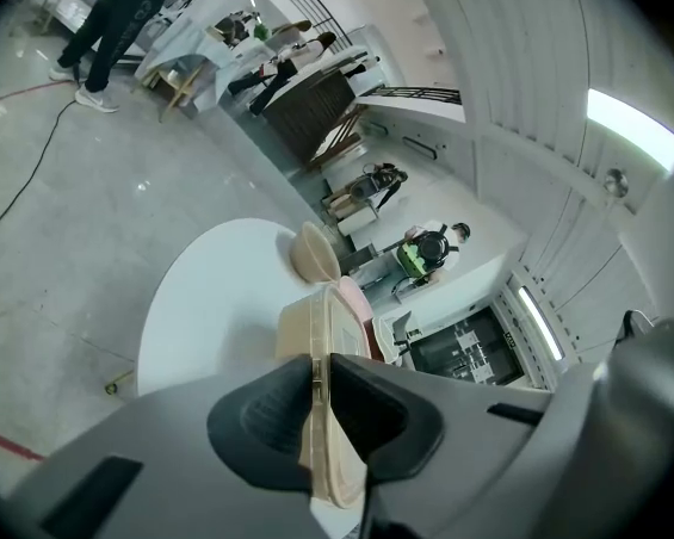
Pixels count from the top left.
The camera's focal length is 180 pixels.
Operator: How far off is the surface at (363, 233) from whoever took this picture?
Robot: ~387.1 centimetres
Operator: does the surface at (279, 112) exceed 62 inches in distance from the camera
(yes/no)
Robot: yes
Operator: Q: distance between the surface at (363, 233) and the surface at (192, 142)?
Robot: ~333.5 centimetres
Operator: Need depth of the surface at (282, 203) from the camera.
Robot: ~219.7 centimetres
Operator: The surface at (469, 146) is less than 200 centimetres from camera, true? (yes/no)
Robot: no
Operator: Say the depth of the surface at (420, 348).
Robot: ~474.4 centimetres
